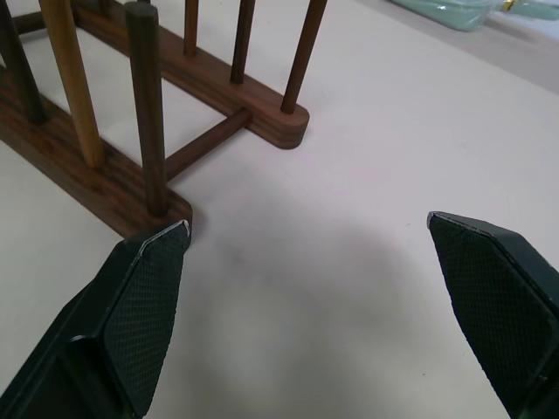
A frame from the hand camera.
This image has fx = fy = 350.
Question: Less than 20 cm between the lens and the spot at (132, 254)?
Answer: yep

Question: Is the spot at (120, 362) at a shallower depth than the spot at (325, 394)?
Answer: yep

Question: Answer this for the image: the spot at (105, 240) closer to the camera than the spot at (268, 92)?
Answer: yep

Question: how about the spot at (98, 140), is it farther than 32 cm from the camera
Answer: nope

Question: How far off is the spot at (180, 174) from whoever took this picture?
Answer: 17.7 cm

Question: What's the spatial distance between the spot at (268, 92) and the spot at (325, 394)?
Answer: 16.5 cm

Question: Distance from the spot at (120, 362) to the spot at (98, 140)?
Answer: 11.0 cm

